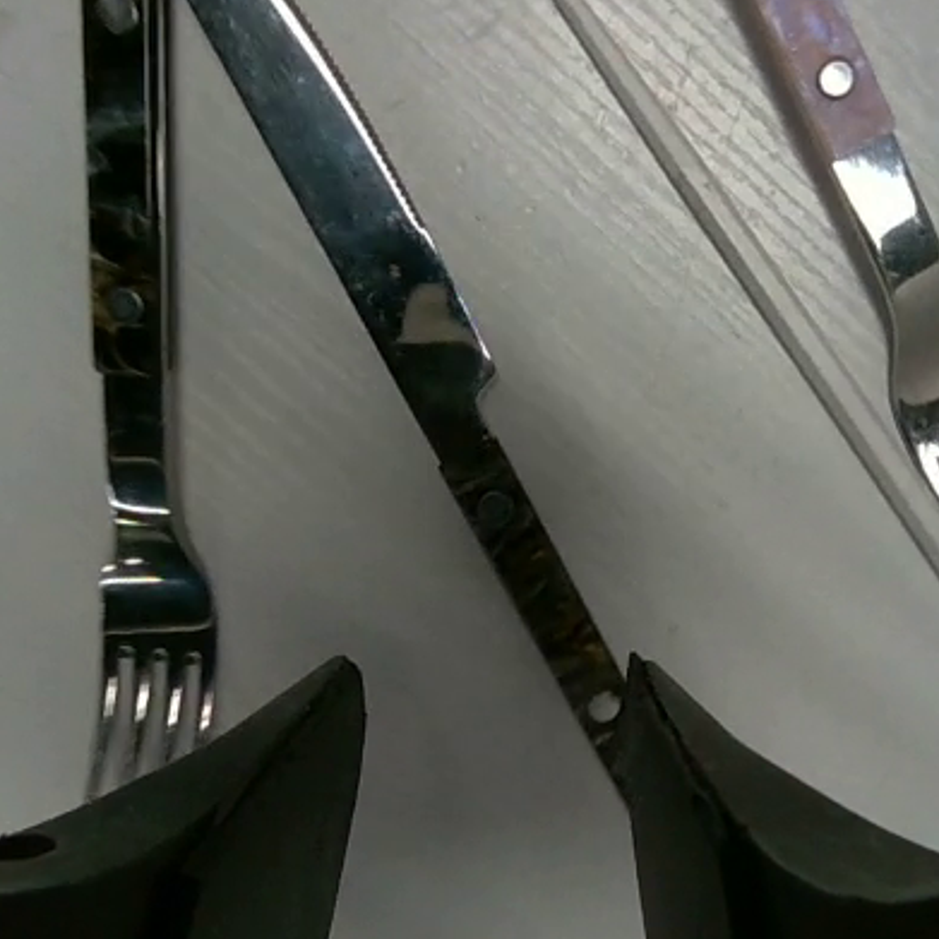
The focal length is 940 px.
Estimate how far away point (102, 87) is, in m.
0.16
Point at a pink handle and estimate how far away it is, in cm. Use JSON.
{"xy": [815, 56], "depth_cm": 15.2}
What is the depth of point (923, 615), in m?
0.19
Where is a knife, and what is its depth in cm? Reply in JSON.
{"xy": [308, 118], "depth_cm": 16.2}
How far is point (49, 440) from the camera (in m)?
0.18
